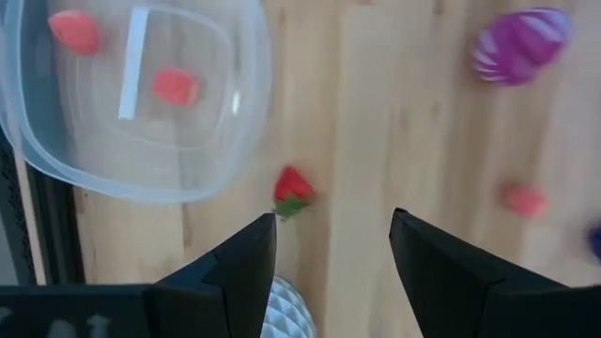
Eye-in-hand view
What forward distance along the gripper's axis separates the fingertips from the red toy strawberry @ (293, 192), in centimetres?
12.0
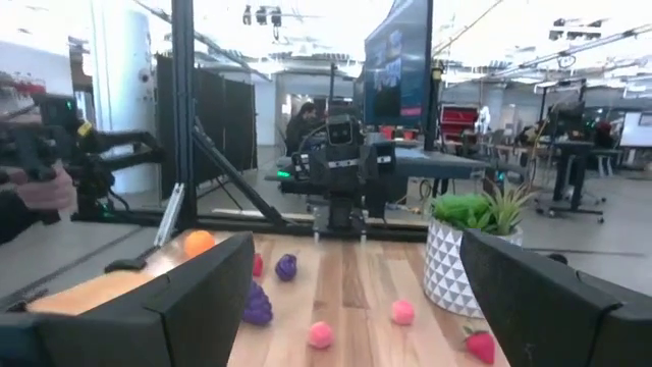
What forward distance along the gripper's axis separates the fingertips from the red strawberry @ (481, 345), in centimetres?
19.9
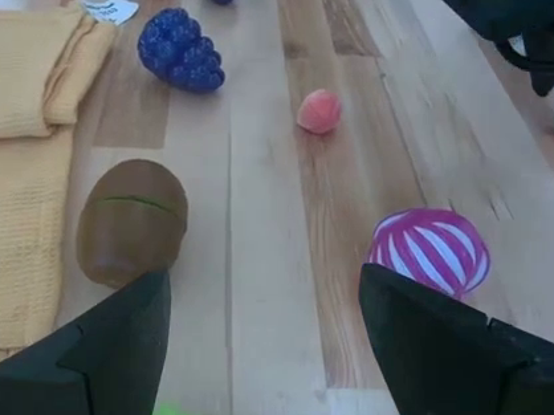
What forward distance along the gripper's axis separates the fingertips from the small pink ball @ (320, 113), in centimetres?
19.0
